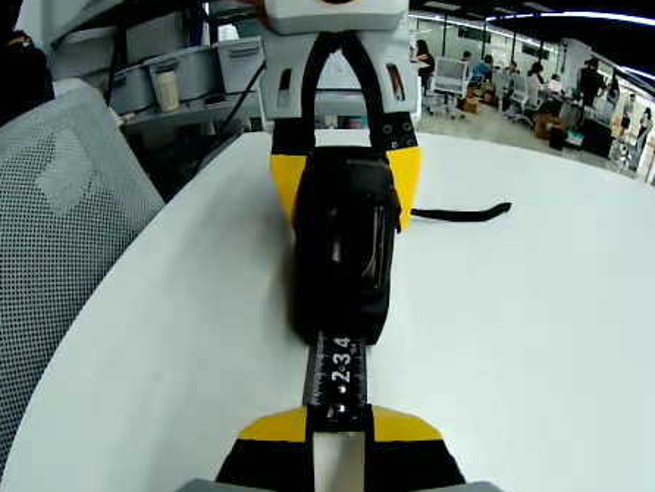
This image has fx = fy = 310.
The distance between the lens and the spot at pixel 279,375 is 142 millimeters.
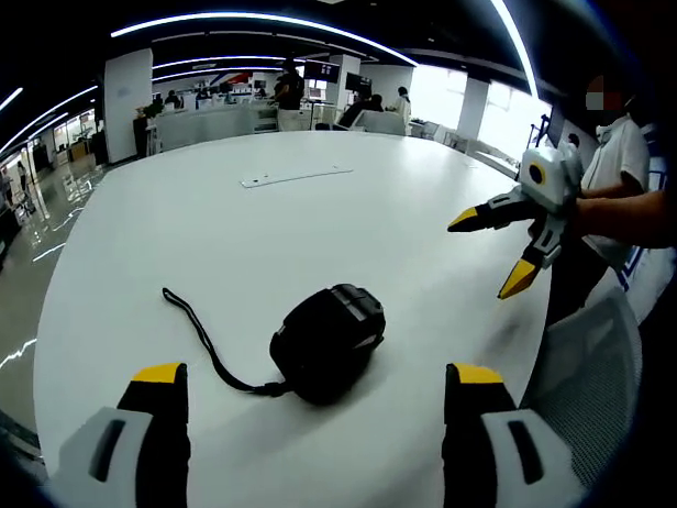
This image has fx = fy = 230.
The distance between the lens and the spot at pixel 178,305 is 202 millimeters.
